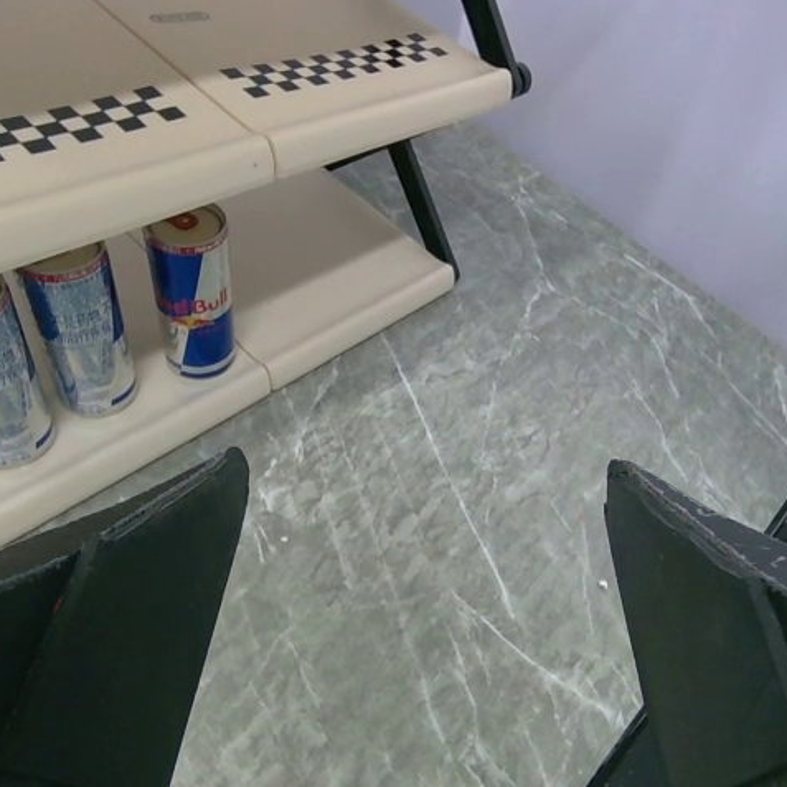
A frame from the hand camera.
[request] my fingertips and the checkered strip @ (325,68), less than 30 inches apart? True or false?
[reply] true
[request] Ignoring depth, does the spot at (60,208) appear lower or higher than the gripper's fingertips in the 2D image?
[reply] higher
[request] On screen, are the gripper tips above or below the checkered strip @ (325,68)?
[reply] below
